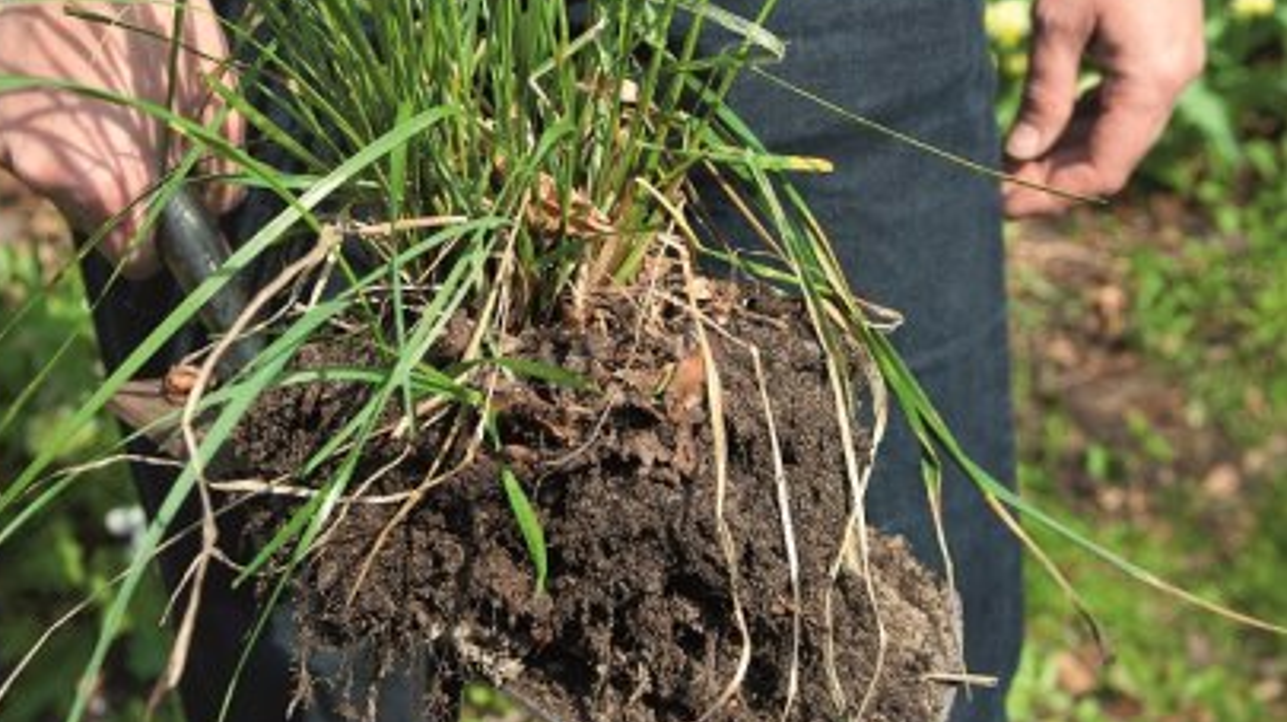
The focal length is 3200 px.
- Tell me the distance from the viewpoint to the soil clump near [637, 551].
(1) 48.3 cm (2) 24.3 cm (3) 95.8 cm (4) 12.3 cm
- (3) 95.8 cm
